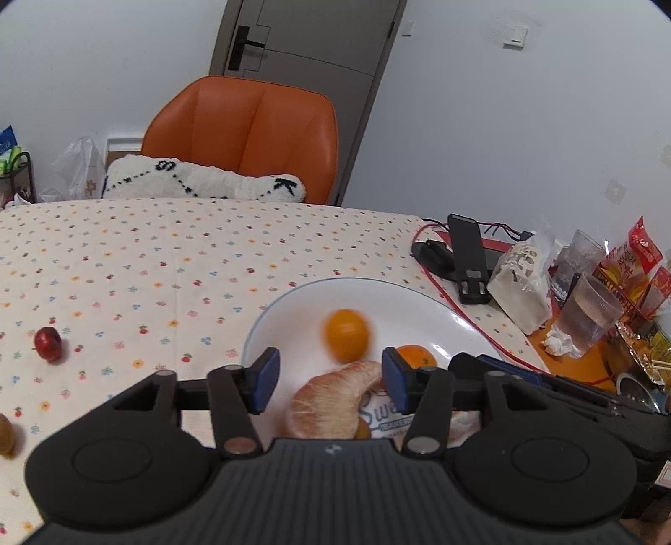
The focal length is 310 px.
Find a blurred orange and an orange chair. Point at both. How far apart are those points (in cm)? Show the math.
Blurred orange: pixel (346, 335), depth ≈ 22.0 cm
Orange chair: pixel (247, 134), depth ≈ 66.6 cm
Gap across the image ≈ 44.2 cm
Depth gap = 66.6 − 22.0 = 44.6 cm
Straight-line distance = √(gap across the image² + depth gap²) = √(44.2² + 44.6²) = 62.8 cm
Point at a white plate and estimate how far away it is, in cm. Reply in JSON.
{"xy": [419, 297], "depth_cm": 26.7}
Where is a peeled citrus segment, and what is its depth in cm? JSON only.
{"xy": [335, 402], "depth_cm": 16.6}
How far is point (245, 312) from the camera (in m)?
0.25
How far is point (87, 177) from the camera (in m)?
1.01
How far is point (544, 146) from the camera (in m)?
0.71
